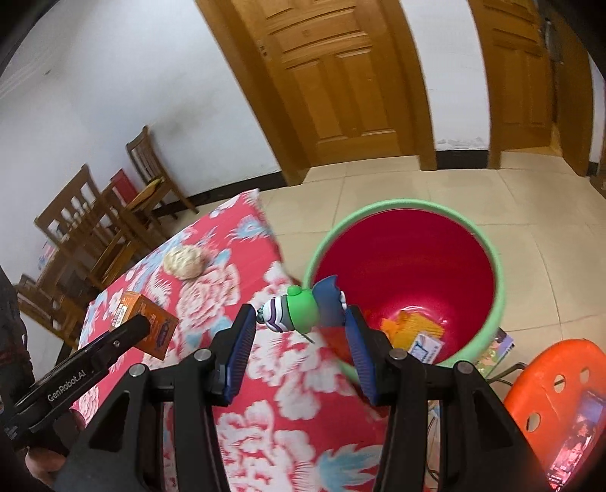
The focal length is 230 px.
Work out how far the surface at (423, 162) is from the camera's viewpoint. No need to be exact.
Answer:
Depth: 45in.
How far do you reckon the surface at (455, 189) is from the surface at (423, 162)? No need to be exact.
Answer:
I'd say 11in.
Are the camera and the surface at (453, 374) separated by more than 5in? (yes/no)
Answer:
No.
Estimate the distance from the camera to the surface at (442, 106). No need to be exact.
Answer:
Looks like 34in.
More than 19in between the camera and the surface at (425, 158)? (yes/no)
Answer:
Yes.
What's the camera depth reading for the surface at (333, 393)? No need to be exact.
Answer:
Roughly 6in.
Estimate depth: the surface at (364, 160). No need to be exact.
Answer:
It's 58in away.
